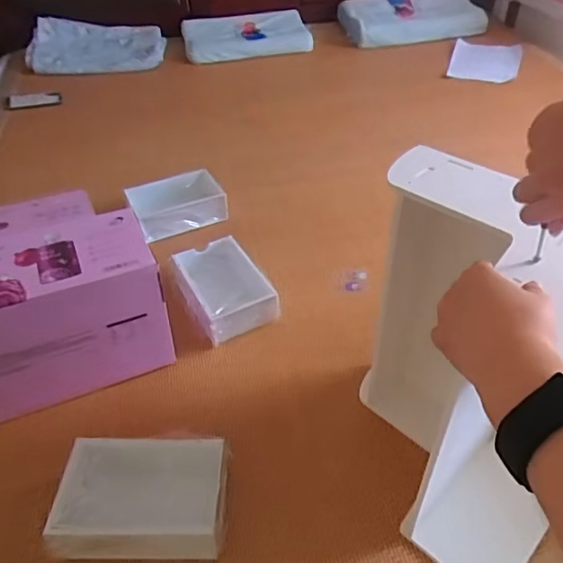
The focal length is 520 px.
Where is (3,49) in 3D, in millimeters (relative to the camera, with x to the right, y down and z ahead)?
(-957, -800, 1778)

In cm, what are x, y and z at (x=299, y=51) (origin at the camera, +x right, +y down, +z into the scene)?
(6.2, -77.3, 174.0)

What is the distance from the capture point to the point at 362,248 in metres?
1.093

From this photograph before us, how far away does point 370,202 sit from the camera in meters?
1.133

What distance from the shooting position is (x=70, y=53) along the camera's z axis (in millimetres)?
1714

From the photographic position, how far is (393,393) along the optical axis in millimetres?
741

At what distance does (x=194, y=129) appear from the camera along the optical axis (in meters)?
1.538

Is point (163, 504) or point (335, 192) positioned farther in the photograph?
point (335, 192)

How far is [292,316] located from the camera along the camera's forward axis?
0.894 meters

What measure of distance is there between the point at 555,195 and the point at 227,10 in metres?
1.797

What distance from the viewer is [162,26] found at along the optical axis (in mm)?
1851

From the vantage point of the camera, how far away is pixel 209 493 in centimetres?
59.1

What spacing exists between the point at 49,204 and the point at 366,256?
0.614m

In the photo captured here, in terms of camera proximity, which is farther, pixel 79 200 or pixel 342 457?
pixel 79 200

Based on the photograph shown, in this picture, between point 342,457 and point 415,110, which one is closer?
point 342,457

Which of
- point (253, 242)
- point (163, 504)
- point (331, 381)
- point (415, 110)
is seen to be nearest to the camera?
point (163, 504)

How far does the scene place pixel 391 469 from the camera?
675 mm

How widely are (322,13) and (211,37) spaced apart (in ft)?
1.661

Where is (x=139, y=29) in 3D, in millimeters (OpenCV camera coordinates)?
(-499, -888, 1820)

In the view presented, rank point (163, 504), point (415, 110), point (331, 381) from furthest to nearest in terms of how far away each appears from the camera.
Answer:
1. point (415, 110)
2. point (331, 381)
3. point (163, 504)

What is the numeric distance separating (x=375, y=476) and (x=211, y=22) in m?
1.683

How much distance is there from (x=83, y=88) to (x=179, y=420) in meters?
1.271

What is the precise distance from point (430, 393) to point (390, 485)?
146mm
